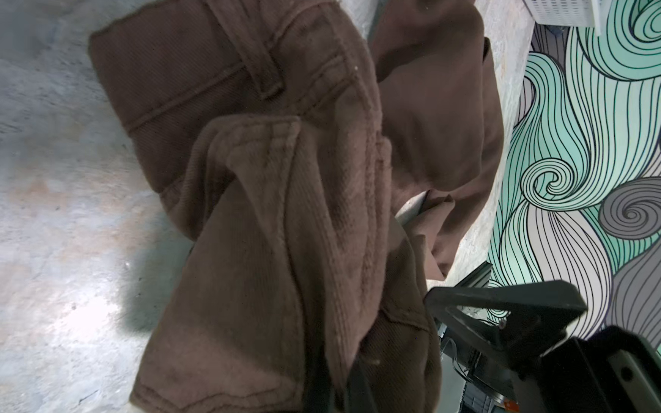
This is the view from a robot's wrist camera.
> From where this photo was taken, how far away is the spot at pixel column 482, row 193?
406 millimetres.
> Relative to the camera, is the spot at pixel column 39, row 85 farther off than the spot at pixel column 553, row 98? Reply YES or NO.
NO.
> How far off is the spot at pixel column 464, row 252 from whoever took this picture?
531 millimetres.
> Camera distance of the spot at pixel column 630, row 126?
502 millimetres.
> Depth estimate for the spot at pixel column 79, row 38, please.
115 millimetres.
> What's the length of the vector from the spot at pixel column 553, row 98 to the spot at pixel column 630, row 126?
142 millimetres.
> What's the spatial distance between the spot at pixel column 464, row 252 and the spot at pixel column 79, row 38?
594 millimetres.
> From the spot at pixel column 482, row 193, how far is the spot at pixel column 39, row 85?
472 millimetres.
